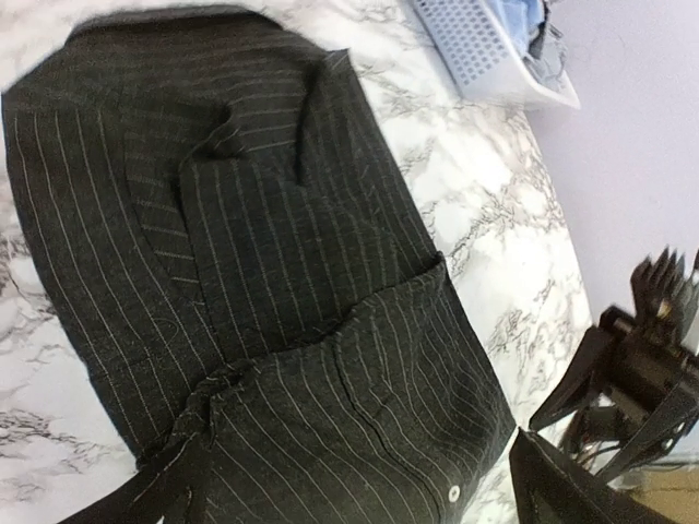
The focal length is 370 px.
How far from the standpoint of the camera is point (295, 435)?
0.554 ft

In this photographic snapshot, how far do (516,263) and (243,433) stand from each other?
37.9 cm

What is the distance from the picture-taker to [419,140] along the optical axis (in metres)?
0.352

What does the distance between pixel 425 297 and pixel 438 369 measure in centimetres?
5.9

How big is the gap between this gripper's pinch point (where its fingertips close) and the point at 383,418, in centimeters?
11.3

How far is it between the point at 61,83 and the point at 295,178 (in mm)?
163

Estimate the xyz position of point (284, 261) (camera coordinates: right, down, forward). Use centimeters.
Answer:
(-3.9, -0.4, 19.5)

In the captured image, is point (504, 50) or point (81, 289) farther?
point (504, 50)

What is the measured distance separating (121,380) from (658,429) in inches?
11.13

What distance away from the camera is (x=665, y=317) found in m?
0.149

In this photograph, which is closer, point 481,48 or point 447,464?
point 447,464

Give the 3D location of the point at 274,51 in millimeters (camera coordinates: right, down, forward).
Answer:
(-60, -160, 235)

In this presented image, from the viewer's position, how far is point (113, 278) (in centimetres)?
15.2

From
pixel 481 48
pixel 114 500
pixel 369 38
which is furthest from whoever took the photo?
pixel 481 48

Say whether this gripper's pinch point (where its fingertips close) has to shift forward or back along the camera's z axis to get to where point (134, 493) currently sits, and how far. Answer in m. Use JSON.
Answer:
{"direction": "back", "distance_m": 0.033}

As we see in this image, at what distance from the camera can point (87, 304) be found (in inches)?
5.57

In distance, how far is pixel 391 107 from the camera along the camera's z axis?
13.26 inches

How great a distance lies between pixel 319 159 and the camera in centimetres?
24.9

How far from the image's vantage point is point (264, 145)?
22.6 cm

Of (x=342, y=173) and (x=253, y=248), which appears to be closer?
(x=253, y=248)

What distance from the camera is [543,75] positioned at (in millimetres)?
466

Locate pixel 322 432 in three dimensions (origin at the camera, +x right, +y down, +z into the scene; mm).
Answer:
(-17, 84, 177)

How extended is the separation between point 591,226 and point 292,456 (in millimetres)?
704

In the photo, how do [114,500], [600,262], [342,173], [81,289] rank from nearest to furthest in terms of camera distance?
[114,500]
[81,289]
[342,173]
[600,262]

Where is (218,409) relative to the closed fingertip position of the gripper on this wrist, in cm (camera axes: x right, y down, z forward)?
(-6.5, 1.2, 6.2)

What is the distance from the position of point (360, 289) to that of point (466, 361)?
0.450ft

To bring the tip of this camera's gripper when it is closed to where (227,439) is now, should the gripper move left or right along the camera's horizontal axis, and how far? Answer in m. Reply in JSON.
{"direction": "left", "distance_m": 0.061}
